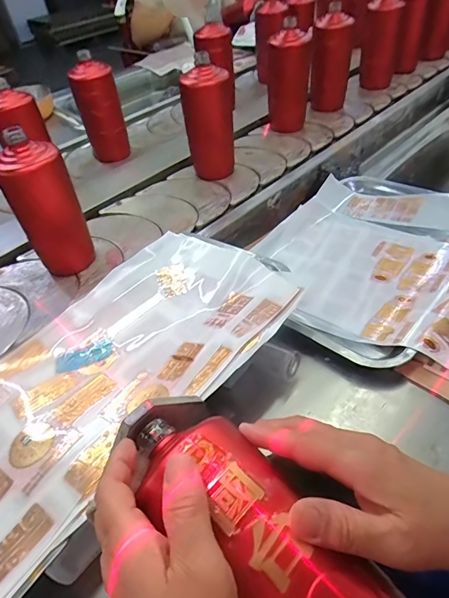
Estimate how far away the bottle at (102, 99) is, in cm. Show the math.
Edge pixels: (83, 49), (112, 162)
Real size ~ 22.8 cm
Apparent size = sqrt((112 - 83)**2 + (162 - 49)**2) = 117 px
Focal length ~ 400 px
Depth = focal length * real size / apparent size = 400 * 22.8 / 117 = 77.9 cm
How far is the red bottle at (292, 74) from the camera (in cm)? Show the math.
Edge pixels: (289, 16), (285, 133)
Real size ~ 23.4 cm
Apparent size = sqrt((289 - 285)**2 + (133 - 16)**2) = 117 px
Depth = focal length * real size / apparent size = 400 * 23.4 / 117 = 80.0 cm
